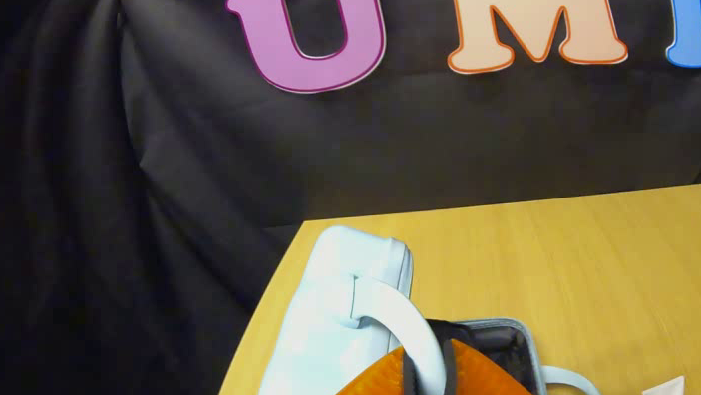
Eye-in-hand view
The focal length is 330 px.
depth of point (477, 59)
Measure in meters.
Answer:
~0.466 meters
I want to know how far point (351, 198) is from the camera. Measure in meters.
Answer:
~0.731 meters
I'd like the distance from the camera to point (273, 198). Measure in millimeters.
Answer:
~791 millimeters
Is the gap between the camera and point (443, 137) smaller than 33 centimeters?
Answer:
nope
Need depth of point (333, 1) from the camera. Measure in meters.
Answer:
~0.459 meters
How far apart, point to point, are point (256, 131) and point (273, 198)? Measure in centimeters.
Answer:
~20.5 centimeters
